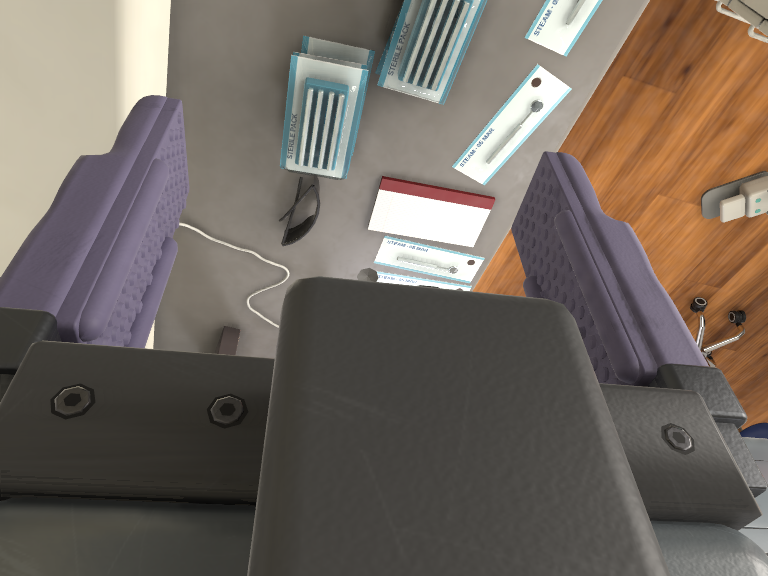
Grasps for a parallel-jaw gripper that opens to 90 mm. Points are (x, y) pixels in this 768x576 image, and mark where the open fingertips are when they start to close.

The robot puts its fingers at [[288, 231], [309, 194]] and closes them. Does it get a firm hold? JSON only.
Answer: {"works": false, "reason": "too_narrow"}

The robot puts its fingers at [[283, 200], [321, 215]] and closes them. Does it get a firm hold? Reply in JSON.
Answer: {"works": true}

